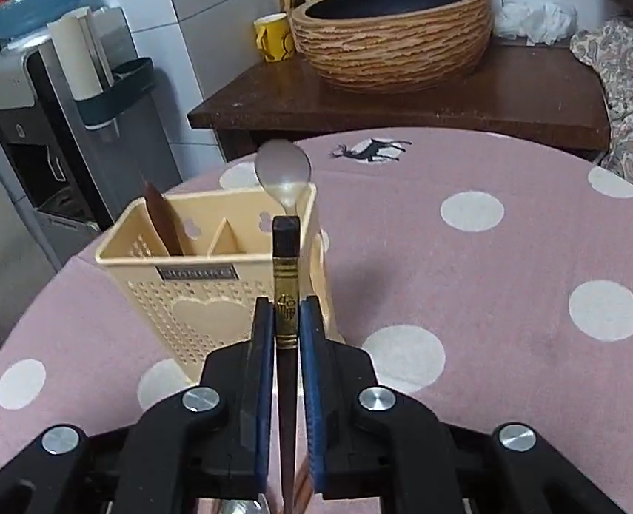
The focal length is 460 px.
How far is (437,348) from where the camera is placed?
1.168 feet

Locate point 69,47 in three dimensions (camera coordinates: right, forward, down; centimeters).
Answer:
(-44.7, 67.3, -36.9)

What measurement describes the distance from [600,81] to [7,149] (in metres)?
1.294

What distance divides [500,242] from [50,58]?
2.717 feet

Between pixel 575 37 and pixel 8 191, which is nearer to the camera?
pixel 575 37

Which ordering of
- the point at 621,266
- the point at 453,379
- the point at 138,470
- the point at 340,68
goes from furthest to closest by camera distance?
the point at 340,68 > the point at 621,266 > the point at 453,379 > the point at 138,470

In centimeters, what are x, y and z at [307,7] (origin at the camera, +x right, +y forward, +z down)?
(-1.2, 80.9, -49.3)

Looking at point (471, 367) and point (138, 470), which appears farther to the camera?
point (471, 367)

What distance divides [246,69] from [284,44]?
0.112m

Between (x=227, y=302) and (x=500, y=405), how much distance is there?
8.18 inches

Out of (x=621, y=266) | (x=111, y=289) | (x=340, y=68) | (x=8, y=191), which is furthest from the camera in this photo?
(x=8, y=191)

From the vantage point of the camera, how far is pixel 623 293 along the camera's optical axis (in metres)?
0.340

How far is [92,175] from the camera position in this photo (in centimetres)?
87.5

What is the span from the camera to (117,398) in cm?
37.1

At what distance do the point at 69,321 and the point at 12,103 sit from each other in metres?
0.596

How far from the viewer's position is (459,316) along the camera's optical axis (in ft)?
1.228

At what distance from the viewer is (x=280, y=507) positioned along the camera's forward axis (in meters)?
0.279

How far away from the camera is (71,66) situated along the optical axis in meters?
0.701

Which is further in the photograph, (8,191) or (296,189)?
(8,191)

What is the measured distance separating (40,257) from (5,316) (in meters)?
0.199

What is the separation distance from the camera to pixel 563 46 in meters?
0.770

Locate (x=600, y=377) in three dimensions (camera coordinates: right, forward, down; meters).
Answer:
(0.218, 0.293, 0.099)

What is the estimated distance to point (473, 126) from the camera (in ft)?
2.062
